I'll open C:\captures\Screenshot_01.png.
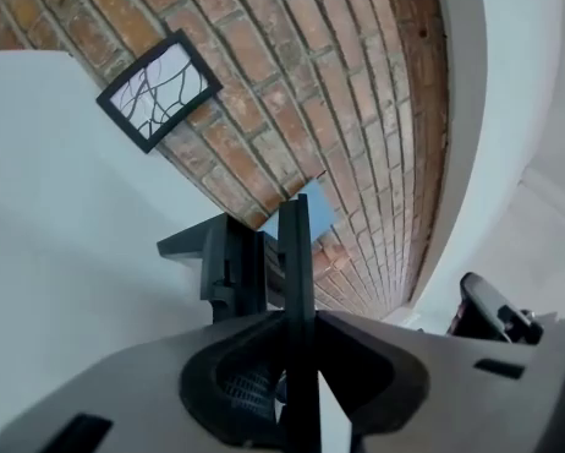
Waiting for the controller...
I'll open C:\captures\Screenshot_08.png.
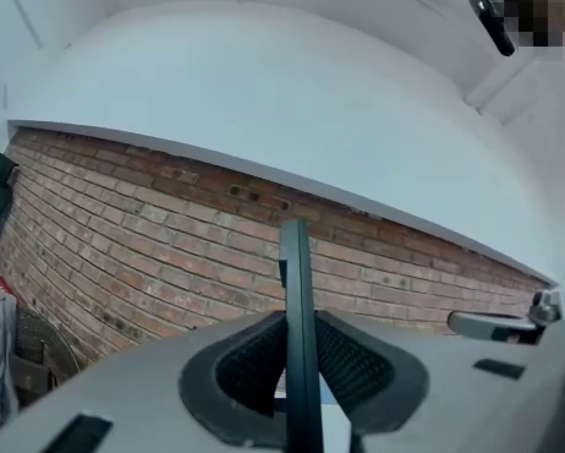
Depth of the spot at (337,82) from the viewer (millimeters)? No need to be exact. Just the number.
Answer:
710
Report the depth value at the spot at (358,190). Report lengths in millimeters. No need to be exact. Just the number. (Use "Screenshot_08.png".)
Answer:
558
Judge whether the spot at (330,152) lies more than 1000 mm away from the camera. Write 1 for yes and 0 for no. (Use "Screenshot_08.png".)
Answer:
0
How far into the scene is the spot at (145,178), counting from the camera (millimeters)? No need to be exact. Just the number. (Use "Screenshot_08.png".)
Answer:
635
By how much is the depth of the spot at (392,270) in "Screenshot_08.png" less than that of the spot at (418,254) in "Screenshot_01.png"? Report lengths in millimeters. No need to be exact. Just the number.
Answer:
416
